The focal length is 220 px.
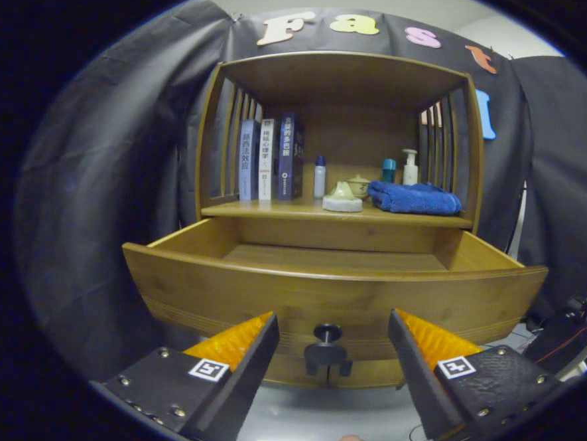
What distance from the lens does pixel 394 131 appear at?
618 millimetres

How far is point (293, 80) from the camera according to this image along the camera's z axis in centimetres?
45.8

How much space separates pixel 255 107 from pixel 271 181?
0.969 ft

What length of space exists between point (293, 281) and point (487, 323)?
0.21 metres

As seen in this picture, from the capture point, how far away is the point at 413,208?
1.205ft

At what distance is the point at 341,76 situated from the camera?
1.354ft

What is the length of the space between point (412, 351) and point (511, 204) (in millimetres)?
1073

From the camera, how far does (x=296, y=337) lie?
0.571 feet

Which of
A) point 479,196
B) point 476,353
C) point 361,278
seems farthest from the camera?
point 479,196

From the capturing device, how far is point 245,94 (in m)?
0.53

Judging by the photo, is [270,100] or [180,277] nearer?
[180,277]

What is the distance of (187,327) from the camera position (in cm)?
21.0

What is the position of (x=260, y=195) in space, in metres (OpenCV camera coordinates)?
(-0.090, -0.076, 0.576)

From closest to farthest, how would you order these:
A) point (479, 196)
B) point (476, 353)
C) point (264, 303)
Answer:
point (476, 353)
point (264, 303)
point (479, 196)

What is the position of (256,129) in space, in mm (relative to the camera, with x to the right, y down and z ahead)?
(-110, -278, 535)

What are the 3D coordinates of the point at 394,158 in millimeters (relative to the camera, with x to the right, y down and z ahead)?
(325, -243, 636)

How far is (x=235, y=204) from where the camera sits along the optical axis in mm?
495

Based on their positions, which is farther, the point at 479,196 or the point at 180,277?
the point at 479,196

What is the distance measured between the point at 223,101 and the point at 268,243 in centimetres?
66.6

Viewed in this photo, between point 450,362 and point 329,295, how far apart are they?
0.11 meters

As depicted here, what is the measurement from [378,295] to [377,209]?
30.7 cm

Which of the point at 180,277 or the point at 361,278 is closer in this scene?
the point at 361,278

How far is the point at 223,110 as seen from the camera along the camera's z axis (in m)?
0.71
